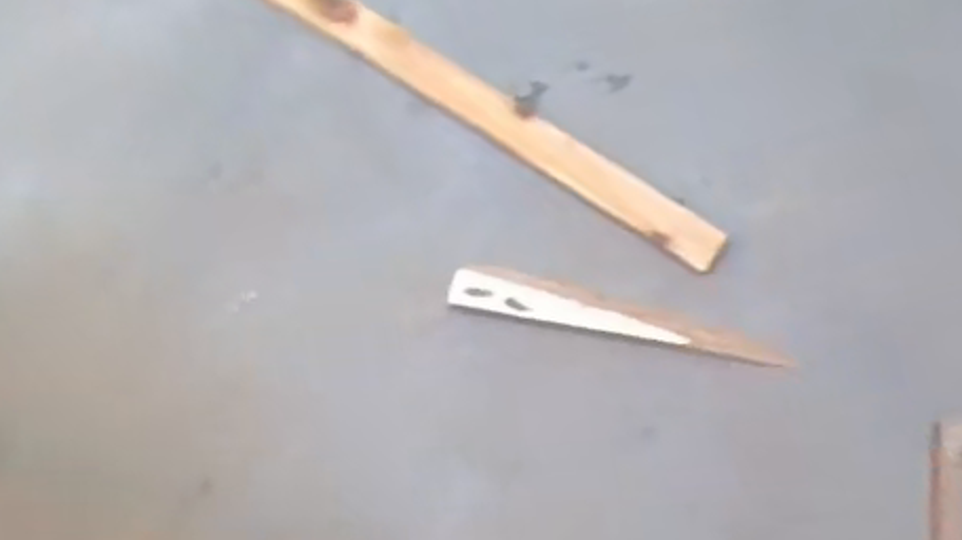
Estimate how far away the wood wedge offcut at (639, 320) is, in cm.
131.1
